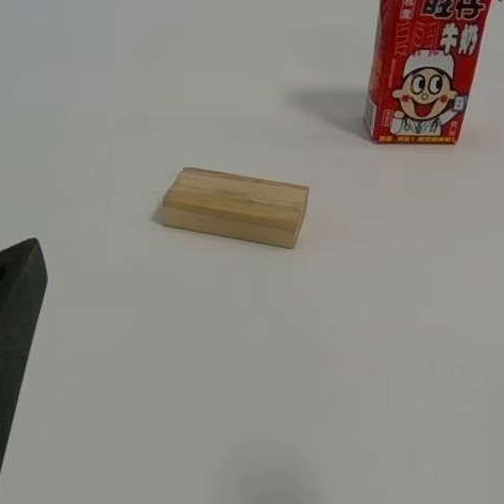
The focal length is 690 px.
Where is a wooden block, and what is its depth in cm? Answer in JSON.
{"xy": [235, 207], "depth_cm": 30.0}
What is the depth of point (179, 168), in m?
0.353
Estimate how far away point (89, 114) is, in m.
0.395
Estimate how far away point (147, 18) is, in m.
0.515
